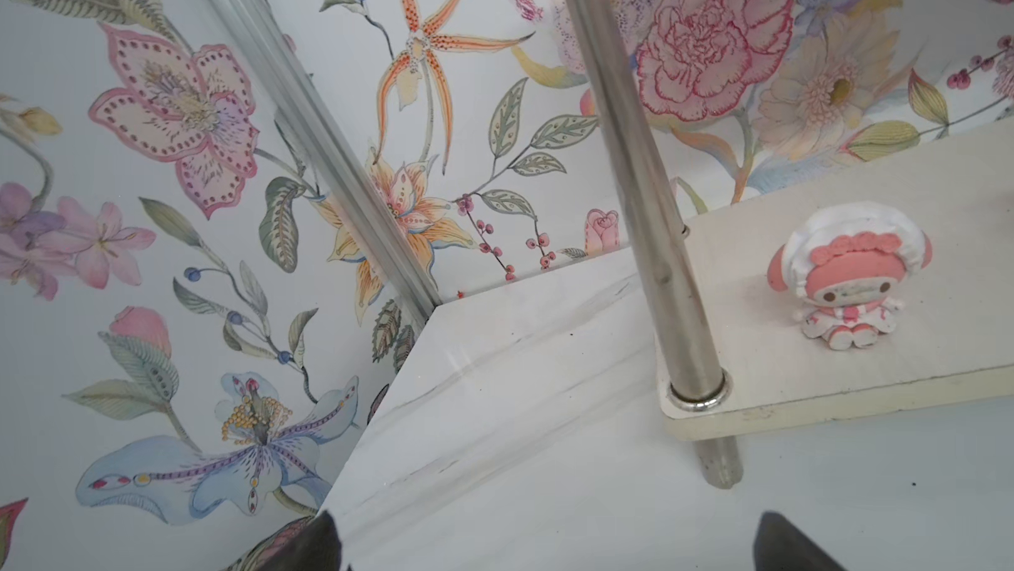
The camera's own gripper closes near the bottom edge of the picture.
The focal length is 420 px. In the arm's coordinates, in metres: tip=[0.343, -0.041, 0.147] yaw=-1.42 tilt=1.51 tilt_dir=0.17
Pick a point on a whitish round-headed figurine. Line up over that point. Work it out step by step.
Whitish round-headed figurine: at (857, 246)
Going straight down, the gripper lands: below the image
Gap right in the image ≈ 0.124 m
Gap up in the image ≈ 0.097 m
Image right, in the arm's axes = (cos(yaw), sin(yaw)) = (cos(-1.42), sin(-1.42)) = (0.150, -0.989)
Image up, in the arm's axes = (-sin(yaw), cos(yaw)) = (0.989, 0.150)
Move = gap right × image right + gap up × image up = 0.124 × (0.150, -0.989) + 0.097 × (0.989, 0.150) = (0.115, -0.108) m
Target = tip + move = (0.343, -0.041) + (0.115, -0.108) = (0.458, -0.149) m
Distance to move = √(0.115² + (-0.108)²) = 0.158 m
Lined up before moving (within 0.02 m)? 0.158 ≥ 0.02, so no
